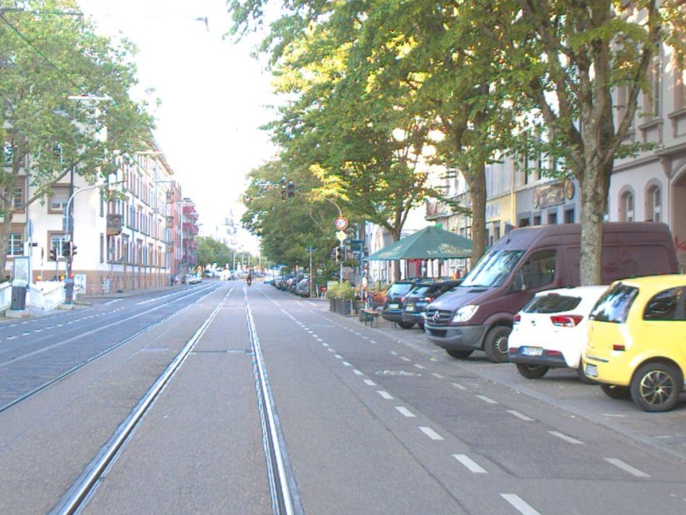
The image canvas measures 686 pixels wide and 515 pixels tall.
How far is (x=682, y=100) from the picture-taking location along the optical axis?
29900 millimetres

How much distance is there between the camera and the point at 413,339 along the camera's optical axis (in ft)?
99.4

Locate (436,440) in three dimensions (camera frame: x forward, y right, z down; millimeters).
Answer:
(11641, 913, 1717)

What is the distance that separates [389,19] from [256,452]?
16426mm

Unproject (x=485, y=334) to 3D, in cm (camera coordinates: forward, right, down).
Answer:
(2281, 274, 141)

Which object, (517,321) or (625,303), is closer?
(625,303)

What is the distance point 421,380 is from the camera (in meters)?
18.6

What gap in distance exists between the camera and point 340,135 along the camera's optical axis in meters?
47.6

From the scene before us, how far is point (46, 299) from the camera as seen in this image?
2044 inches

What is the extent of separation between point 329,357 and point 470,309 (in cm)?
292

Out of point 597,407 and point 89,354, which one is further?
point 89,354

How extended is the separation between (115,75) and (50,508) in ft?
236

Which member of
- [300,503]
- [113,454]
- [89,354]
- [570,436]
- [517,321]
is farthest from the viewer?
[89,354]

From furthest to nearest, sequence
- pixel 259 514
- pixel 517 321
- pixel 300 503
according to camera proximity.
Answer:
pixel 517 321
pixel 300 503
pixel 259 514

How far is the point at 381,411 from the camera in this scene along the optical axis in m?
14.0

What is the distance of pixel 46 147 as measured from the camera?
71521 millimetres

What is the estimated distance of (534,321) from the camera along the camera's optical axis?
18850 millimetres

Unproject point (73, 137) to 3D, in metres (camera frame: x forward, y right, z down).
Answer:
(73.19, -16.94, -7.19)

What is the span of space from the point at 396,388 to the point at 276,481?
28.3 feet

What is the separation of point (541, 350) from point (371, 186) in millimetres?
33961

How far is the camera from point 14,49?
68660mm

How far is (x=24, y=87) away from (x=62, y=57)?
2910 mm

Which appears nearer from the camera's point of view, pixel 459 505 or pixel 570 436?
pixel 459 505
